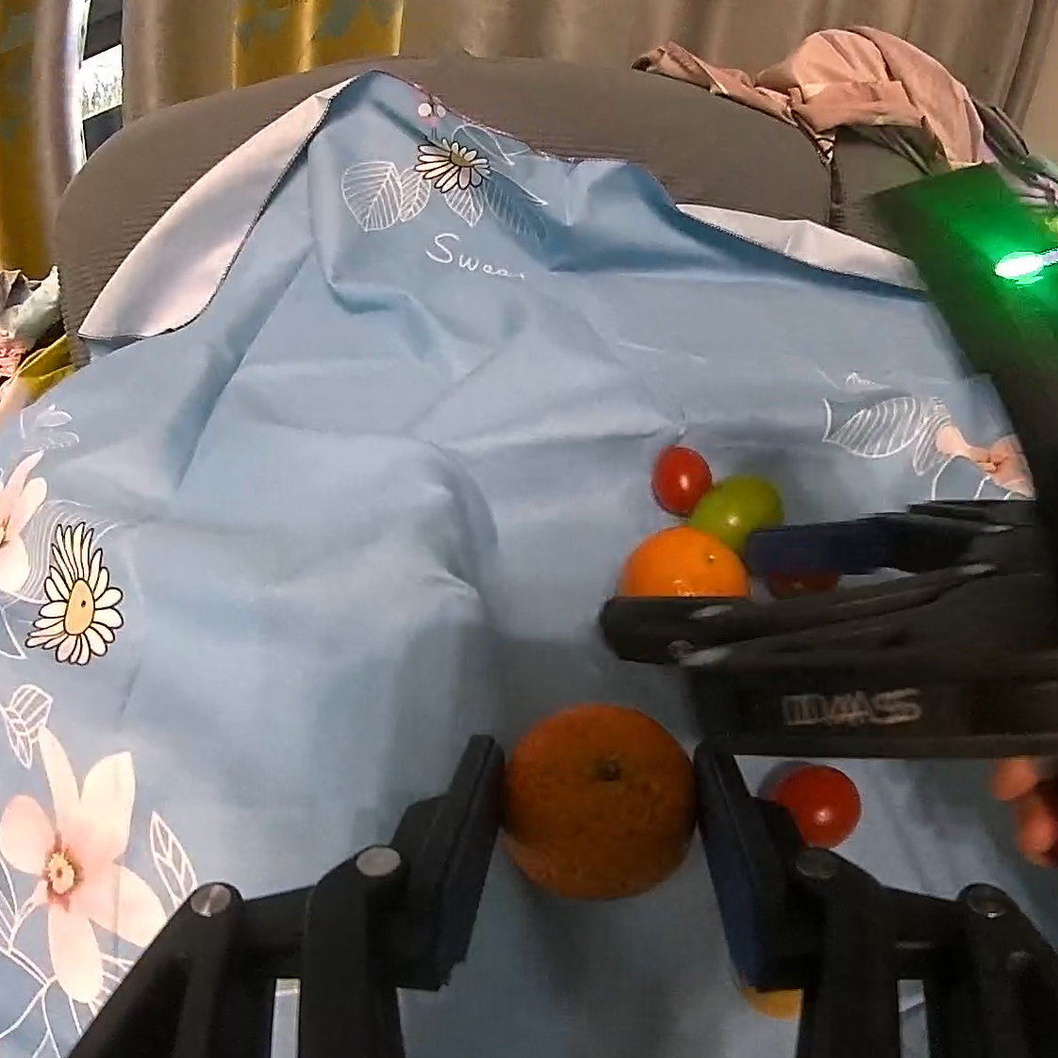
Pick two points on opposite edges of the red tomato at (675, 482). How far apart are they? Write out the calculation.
Physical size ≈ 2.9 cm
Opposite edges: (658, 504), (699, 454)
Size in the image = √((699 - 658)² + (504 - 454)²) = 65 px
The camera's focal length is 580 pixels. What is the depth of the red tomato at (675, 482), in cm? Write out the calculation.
Distance = focal length · physical size / size in the image = 580 · 2.9 / 65 = 25.9 cm
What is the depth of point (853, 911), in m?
0.06
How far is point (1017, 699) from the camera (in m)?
0.07
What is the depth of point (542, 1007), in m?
0.12
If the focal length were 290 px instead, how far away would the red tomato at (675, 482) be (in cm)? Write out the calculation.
Distance = focal length · physical size / size in the image = 290 · 2.9 / 65 = 12.9 cm
